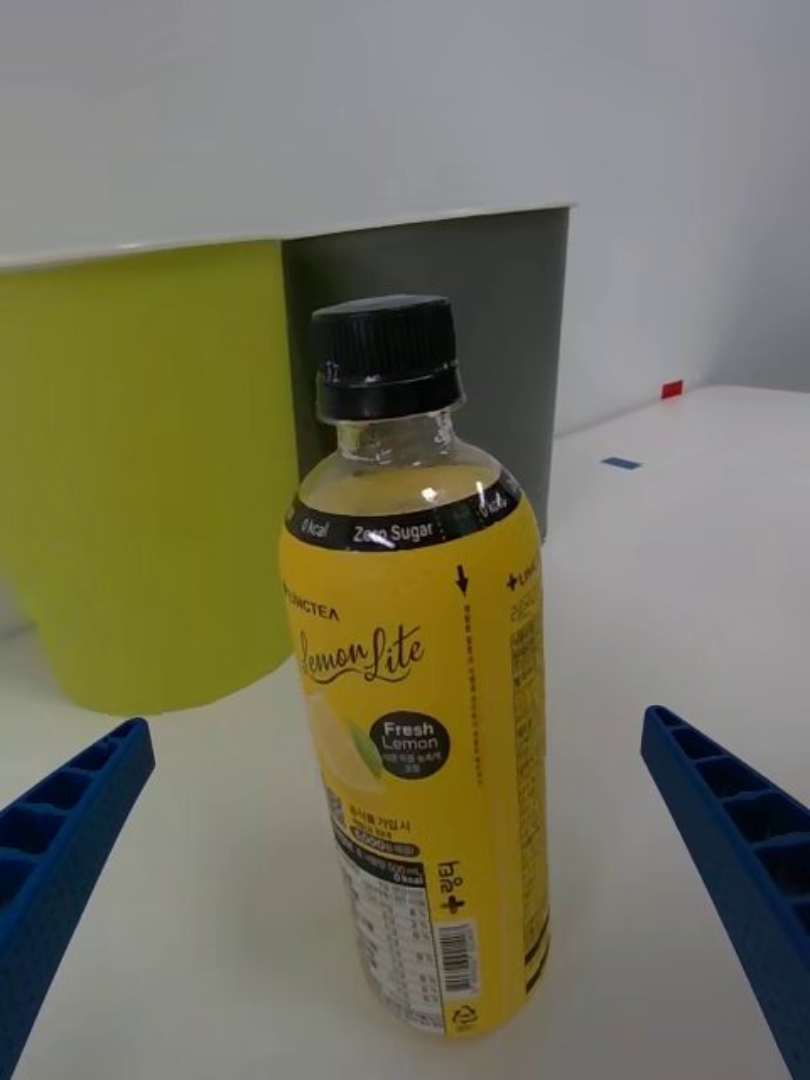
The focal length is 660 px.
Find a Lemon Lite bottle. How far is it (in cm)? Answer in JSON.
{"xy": [414, 594], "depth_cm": 13.3}
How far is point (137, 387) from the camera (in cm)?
28.0
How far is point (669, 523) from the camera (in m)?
0.508
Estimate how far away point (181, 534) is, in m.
0.320
